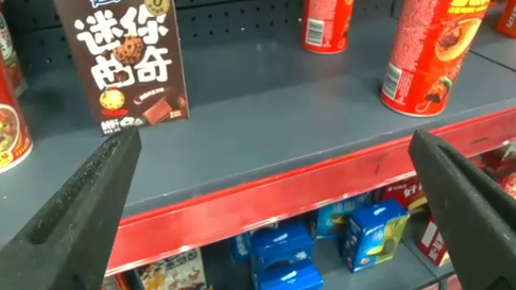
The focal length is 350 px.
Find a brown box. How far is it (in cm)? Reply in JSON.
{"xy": [114, 2], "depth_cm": 28.7}
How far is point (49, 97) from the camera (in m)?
0.398
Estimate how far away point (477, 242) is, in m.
0.089
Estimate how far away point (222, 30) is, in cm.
50.6
